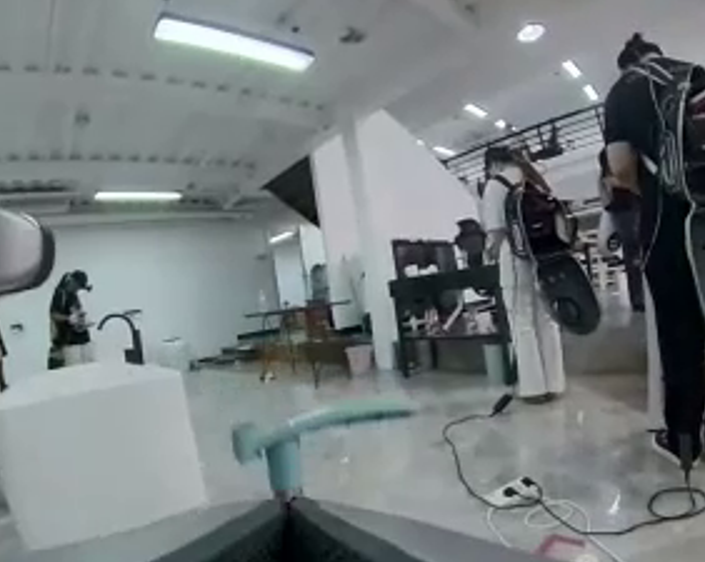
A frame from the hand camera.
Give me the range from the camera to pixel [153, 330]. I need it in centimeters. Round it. 527 cm
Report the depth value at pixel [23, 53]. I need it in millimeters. 1980 mm
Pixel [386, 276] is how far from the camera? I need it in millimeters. 4091 mm
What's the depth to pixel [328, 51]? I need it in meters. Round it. 3.20 m
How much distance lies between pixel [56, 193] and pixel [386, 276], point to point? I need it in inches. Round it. 179 in
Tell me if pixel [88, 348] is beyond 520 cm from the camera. no
